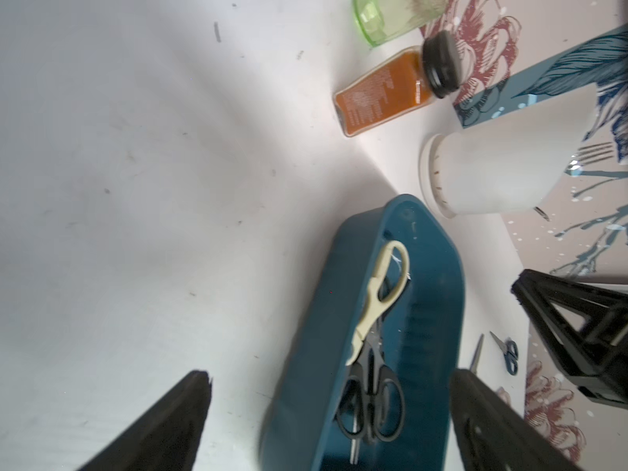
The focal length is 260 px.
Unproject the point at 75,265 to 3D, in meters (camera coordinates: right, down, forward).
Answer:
(-0.117, 0.013, 0.138)

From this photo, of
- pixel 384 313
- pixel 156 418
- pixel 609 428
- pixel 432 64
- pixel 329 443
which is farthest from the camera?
pixel 609 428

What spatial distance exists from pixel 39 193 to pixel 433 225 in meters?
0.270

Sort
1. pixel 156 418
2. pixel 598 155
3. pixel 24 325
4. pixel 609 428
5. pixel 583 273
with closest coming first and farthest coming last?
1. pixel 156 418
2. pixel 24 325
3. pixel 598 155
4. pixel 609 428
5. pixel 583 273

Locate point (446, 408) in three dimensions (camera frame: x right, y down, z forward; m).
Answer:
(0.125, 0.152, 0.243)

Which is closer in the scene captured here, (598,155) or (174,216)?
(174,216)

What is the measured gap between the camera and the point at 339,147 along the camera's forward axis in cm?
26.3

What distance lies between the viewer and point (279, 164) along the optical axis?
8.52 inches

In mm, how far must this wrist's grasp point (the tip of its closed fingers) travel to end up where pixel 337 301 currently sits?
95

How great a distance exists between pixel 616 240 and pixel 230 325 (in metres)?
0.915

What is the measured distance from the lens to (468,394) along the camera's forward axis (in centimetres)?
8.1

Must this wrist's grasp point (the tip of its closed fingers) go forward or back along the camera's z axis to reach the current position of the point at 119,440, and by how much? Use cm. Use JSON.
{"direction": "back", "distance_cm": 2.9}

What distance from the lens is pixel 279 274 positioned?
21.0cm

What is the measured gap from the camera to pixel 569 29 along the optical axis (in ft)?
1.195

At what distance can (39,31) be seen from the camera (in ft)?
0.440

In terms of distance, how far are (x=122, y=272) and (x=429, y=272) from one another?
0.283 metres

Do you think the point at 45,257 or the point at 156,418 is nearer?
the point at 156,418

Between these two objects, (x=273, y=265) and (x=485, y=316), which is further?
(x=485, y=316)

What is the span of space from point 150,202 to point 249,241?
0.064m

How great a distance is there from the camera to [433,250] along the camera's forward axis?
0.279 m

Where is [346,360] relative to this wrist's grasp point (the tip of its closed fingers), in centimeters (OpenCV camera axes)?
(1.3, 2.1, 6.3)

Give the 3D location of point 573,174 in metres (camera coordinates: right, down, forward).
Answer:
(0.559, -0.122, 0.528)

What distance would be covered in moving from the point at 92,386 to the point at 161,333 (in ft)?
0.112

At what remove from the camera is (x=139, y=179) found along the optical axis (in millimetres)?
156

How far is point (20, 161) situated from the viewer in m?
0.128

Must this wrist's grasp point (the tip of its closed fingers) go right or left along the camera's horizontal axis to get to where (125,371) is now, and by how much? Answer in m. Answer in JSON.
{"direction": "left", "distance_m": 0.106}

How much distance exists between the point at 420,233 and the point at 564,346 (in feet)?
0.447
